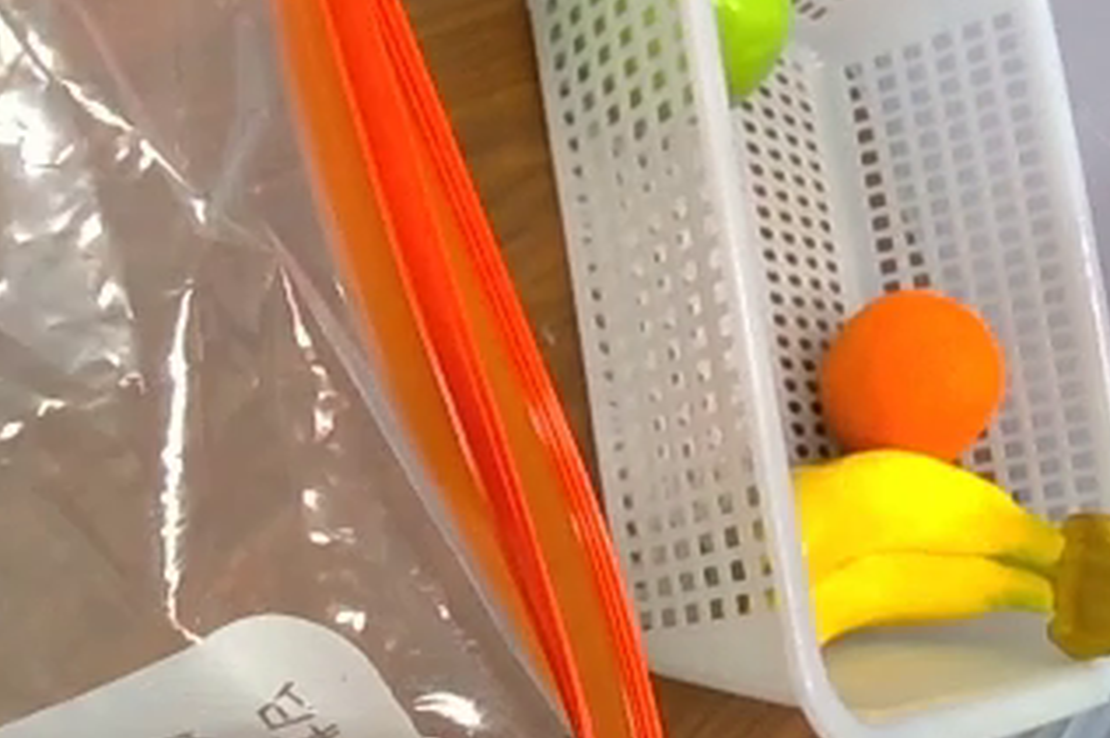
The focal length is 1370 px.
### I need to know whether the orange at x=908, y=375 is too wide for fingers that open to 200 millimeters. Is it?
[A] No
[B] Yes
[A] No

### what sideways direction should the orange at x=908, y=375 move in to be centred in the image horizontally?
[A] left
[B] right
[A] left

